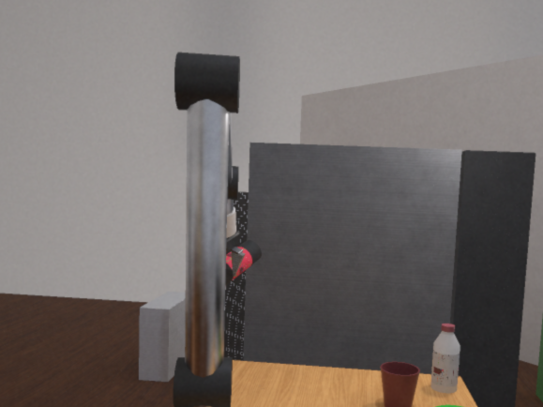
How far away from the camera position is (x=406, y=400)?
1034 millimetres

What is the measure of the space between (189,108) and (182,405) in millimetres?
428

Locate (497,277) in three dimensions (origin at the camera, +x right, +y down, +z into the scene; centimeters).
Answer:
(89.0, 28.9, 196.0)

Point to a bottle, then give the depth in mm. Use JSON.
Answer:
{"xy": [445, 361], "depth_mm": 1139}

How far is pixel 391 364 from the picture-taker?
1.100 m

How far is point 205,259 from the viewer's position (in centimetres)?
73.0

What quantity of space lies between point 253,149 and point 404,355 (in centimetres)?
76.5

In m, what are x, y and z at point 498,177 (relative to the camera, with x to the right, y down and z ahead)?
(0.879, -0.101, 1.949)

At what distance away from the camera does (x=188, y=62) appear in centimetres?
69.5

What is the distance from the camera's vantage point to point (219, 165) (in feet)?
2.366

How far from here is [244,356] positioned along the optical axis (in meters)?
1.578

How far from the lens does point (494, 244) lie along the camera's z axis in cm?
195.9

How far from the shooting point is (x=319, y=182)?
152.4 cm

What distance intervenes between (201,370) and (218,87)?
40.2 cm
